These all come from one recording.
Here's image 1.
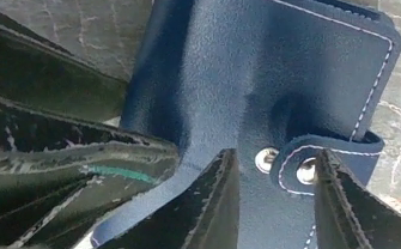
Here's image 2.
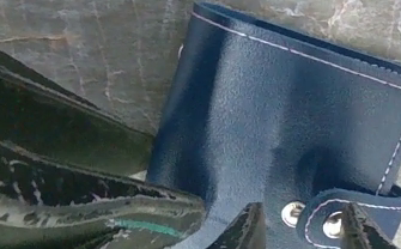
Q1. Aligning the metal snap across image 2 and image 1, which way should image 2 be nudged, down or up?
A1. Up

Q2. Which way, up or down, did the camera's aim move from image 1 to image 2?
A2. Up

